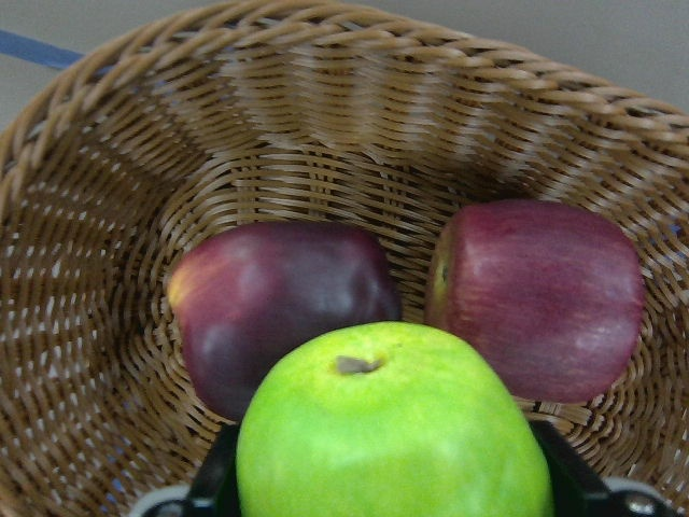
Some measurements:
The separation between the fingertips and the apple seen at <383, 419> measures 4.7 centimetres.
